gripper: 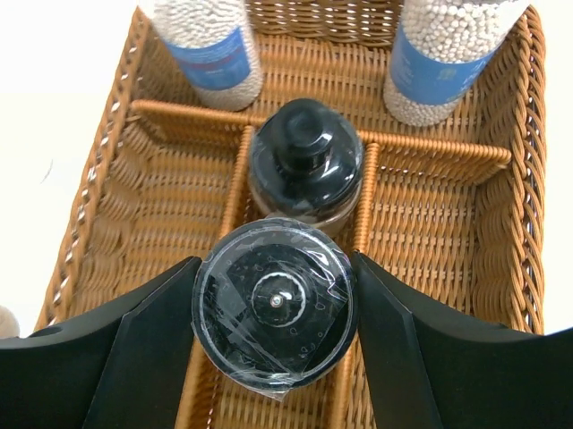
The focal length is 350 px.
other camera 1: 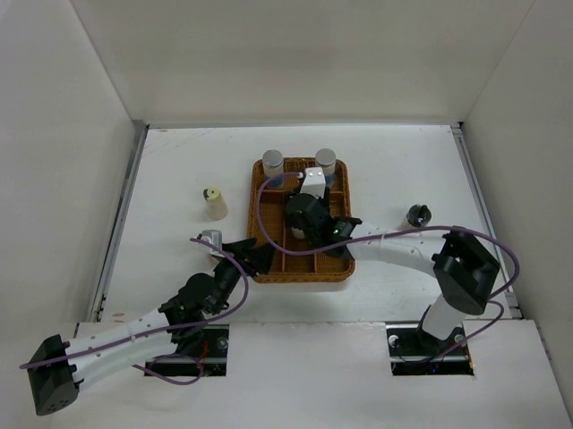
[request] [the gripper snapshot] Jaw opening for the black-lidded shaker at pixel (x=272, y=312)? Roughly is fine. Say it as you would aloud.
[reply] sixty-two millimetres
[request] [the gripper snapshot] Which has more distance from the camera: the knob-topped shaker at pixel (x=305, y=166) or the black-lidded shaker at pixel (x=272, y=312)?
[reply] the knob-topped shaker
